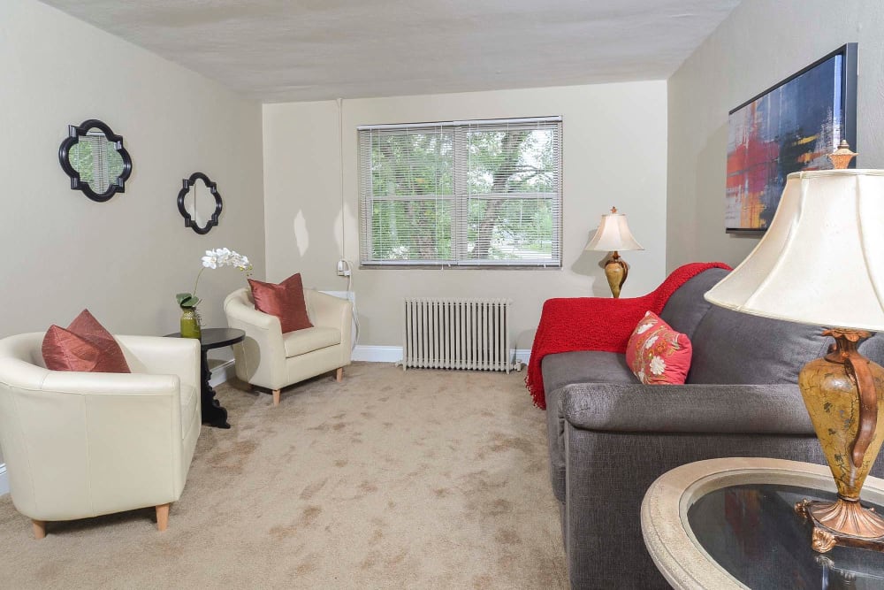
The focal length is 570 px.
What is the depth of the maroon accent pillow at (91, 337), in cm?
226.0
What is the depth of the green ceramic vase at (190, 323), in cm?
341.2
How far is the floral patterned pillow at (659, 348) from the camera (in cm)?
240.8
